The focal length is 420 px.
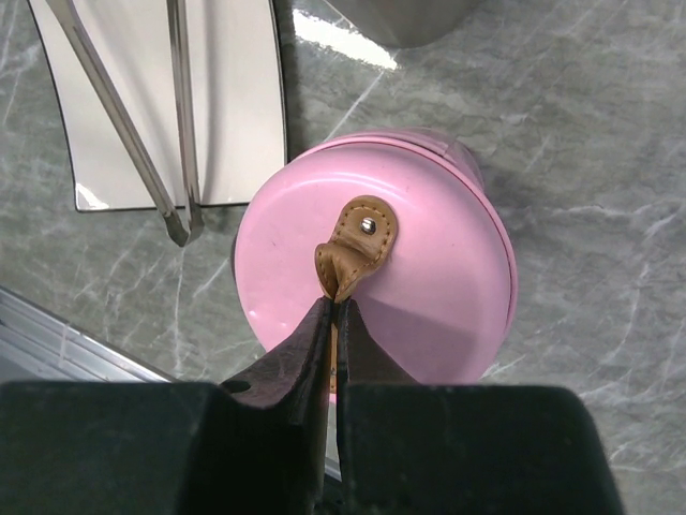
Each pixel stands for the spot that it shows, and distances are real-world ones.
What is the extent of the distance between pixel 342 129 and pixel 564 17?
0.165m

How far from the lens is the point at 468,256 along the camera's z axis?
13.3 centimetres

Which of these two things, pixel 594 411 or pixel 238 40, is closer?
pixel 238 40

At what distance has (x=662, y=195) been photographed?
0.927 ft

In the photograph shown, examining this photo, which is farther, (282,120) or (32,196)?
(32,196)

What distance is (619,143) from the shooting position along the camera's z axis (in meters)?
0.280

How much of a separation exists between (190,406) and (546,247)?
0.320 m

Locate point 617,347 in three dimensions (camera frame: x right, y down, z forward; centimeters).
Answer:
(20.4, 7.0, 31.9)

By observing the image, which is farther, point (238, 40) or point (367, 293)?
point (238, 40)

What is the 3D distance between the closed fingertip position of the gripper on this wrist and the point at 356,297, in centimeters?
0.8

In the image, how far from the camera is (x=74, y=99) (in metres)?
0.362

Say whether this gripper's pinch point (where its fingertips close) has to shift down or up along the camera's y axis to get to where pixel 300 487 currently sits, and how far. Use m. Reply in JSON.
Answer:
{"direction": "down", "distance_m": 0.022}

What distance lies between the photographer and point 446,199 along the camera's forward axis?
13.2 cm

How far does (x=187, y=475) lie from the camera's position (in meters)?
0.031

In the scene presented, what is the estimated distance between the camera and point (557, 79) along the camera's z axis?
0.279 metres

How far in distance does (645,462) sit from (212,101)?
1.493ft

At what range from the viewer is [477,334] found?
5.60 inches

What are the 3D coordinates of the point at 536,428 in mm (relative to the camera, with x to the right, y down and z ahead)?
(14, 13, 32)

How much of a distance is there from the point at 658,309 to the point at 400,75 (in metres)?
0.253

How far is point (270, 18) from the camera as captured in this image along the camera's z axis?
0.300 metres

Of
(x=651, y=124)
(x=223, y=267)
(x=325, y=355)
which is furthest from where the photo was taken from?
(x=223, y=267)

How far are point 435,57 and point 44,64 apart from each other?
1.148 feet

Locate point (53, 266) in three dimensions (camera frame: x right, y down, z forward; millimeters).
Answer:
(-320, 12, 449)

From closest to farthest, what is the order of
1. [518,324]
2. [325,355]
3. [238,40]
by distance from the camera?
[325,355] → [238,40] → [518,324]

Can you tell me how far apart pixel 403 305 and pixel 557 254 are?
0.215 m

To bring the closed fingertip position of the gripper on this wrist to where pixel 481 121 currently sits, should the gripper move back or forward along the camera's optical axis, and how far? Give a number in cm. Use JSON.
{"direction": "forward", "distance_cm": 14.9}

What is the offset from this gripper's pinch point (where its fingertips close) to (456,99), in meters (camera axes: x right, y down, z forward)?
(0.080, -0.129, 0.150)
